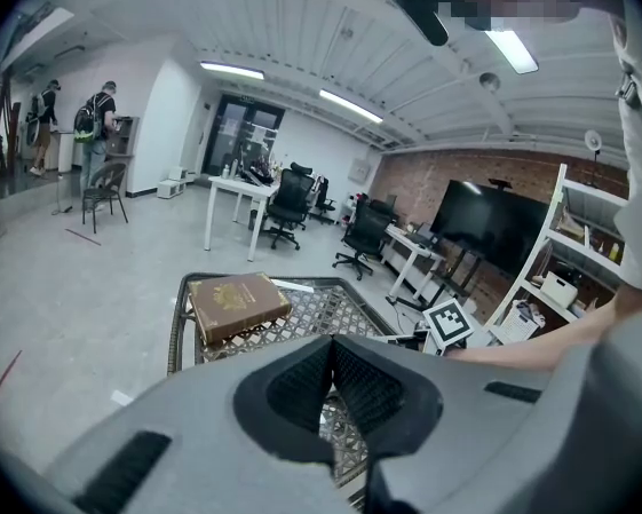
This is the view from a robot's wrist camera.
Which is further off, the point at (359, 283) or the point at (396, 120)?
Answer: the point at (396, 120)
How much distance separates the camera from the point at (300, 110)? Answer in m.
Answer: roughly 3.44 meters
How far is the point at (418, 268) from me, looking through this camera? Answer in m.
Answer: roughly 2.57 meters
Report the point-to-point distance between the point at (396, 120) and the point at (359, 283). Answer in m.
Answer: roughly 3.26 meters
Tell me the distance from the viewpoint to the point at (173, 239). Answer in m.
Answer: roughly 1.56 meters
